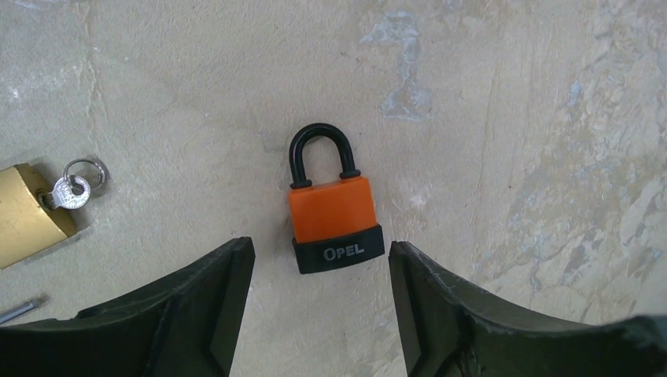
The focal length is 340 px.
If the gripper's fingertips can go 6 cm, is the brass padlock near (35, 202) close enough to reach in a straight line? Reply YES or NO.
NO
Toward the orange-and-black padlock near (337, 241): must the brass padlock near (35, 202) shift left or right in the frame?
Right
